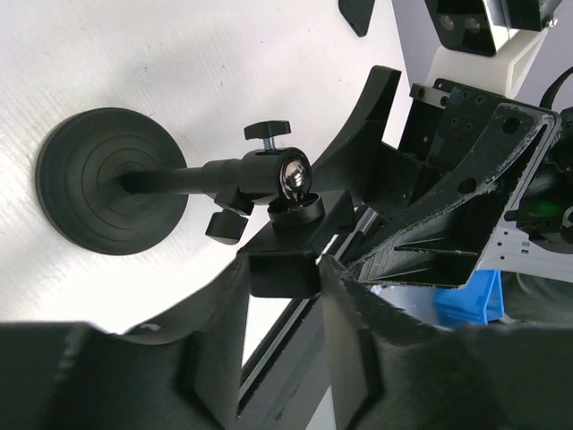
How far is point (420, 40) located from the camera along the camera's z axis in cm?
64.5

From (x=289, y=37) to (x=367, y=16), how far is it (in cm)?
19.4

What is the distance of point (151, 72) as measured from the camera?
28.3cm

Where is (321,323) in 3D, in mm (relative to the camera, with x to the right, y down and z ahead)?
(46, 143, 488)

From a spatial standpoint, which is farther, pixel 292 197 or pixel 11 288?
pixel 11 288

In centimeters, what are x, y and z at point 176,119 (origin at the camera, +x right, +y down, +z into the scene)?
(-9.7, -8.7, 30.3)

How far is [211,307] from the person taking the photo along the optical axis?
88 mm

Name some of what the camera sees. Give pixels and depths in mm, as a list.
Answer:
- ball joint (291, 174): 154 mm

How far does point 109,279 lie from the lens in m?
0.27

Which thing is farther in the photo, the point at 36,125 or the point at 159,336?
the point at 36,125

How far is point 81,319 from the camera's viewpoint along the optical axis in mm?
255

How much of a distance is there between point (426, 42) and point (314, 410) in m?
0.65

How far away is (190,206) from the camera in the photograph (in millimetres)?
319

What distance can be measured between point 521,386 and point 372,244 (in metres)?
0.15

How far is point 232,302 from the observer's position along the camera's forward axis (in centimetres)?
9.7

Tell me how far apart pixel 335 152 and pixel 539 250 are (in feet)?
1.16

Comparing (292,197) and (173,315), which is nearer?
(173,315)

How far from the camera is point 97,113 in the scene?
24.3 centimetres
